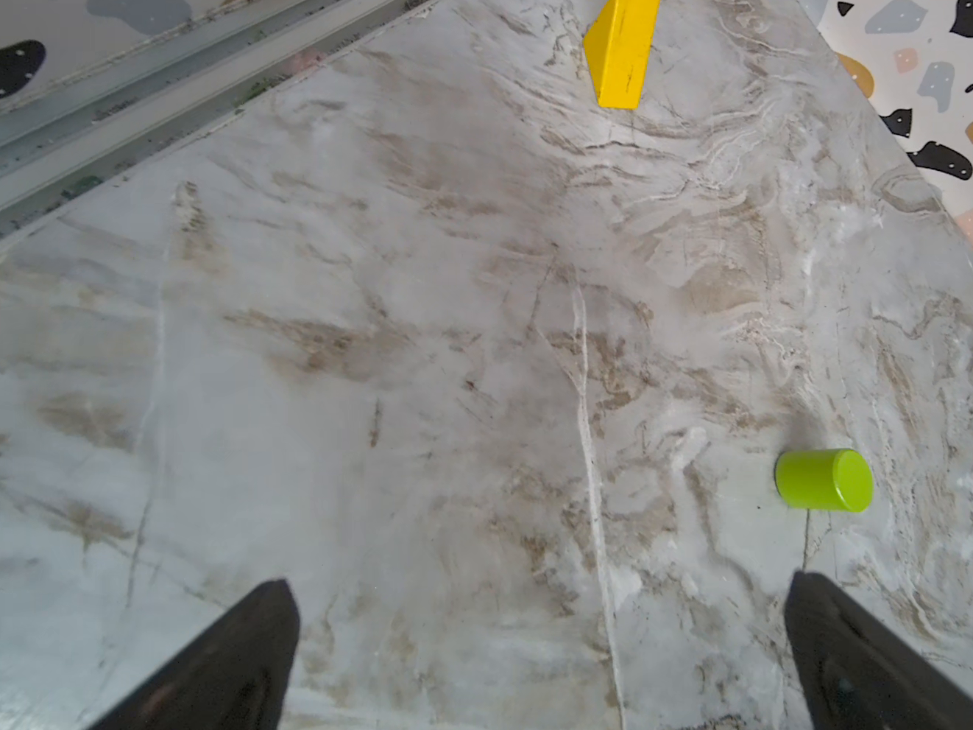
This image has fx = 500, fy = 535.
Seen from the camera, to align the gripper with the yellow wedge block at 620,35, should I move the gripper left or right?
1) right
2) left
1
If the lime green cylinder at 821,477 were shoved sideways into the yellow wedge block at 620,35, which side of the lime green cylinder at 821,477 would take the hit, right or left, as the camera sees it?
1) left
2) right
1
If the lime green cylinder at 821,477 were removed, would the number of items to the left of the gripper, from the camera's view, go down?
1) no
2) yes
1
